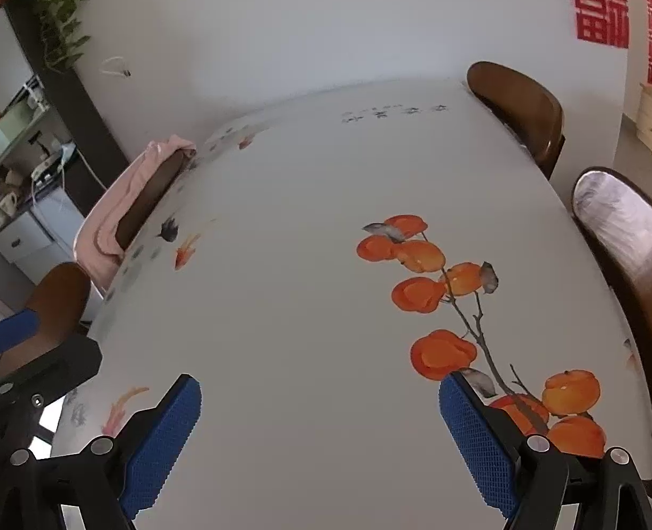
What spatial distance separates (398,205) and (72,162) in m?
1.121

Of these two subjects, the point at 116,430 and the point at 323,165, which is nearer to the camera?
the point at 116,430

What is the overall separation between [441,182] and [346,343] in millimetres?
299

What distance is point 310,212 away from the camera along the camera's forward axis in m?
0.498

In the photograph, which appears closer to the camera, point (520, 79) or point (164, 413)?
point (164, 413)

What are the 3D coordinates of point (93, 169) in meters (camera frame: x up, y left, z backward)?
(0.378, 0.858, -0.957)

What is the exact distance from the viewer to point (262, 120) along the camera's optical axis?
35.02 inches

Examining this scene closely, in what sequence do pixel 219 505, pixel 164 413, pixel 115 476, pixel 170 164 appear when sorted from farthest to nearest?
pixel 170 164 → pixel 219 505 → pixel 164 413 → pixel 115 476

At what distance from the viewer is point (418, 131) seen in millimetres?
608

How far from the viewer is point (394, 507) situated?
0.679ft

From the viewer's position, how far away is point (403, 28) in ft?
2.455

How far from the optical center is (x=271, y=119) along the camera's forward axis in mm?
867

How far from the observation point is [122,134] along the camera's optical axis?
1.061 metres

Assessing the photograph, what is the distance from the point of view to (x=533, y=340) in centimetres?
27.3

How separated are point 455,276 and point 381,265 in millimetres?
90

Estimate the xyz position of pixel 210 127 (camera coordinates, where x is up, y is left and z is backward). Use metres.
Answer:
(0.498, 0.408, -1.051)

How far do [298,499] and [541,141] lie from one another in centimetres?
62.1

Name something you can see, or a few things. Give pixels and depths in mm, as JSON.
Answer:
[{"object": "white table", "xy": [294, 284], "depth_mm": 405}, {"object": "pink cloth", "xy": [118, 209], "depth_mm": 674}]
